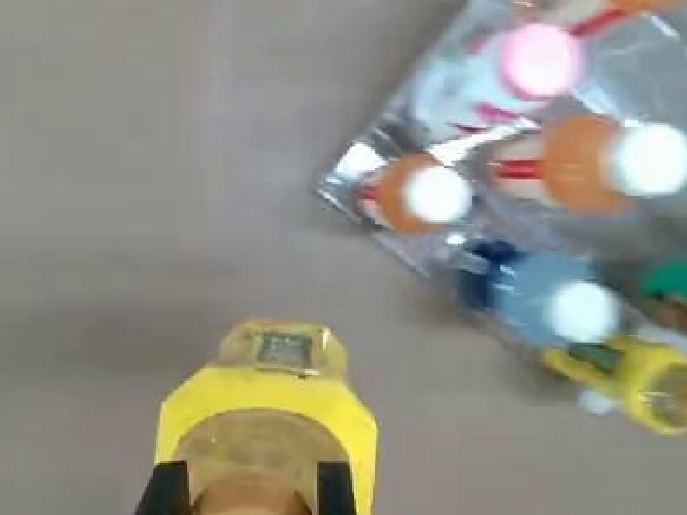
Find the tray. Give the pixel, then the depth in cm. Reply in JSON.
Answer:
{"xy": [347, 189], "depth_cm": 64.7}

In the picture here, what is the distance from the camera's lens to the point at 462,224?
65.8cm

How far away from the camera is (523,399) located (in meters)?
0.69

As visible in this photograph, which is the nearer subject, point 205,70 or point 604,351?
point 604,351

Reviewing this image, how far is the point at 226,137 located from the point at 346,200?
5.10 inches

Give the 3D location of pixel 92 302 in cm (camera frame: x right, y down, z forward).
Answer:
(-24.5, 4.4, 63.9)

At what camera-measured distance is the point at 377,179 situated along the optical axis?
539mm

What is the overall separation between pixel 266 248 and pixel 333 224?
0.229ft

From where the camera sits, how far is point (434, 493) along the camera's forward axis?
0.69m

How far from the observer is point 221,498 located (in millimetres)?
128

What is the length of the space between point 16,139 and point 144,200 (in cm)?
13.5

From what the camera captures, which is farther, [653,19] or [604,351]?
[604,351]

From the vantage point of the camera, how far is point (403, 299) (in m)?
0.67

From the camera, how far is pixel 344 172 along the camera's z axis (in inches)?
25.27

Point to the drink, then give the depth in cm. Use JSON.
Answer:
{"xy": [262, 444], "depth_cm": 16.1}

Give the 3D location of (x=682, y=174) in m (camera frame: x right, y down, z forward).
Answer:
(0.183, -0.045, 0.377)

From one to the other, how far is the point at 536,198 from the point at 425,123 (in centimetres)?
10.0

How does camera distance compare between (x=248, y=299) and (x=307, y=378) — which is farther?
(x=248, y=299)

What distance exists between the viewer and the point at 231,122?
2.090ft
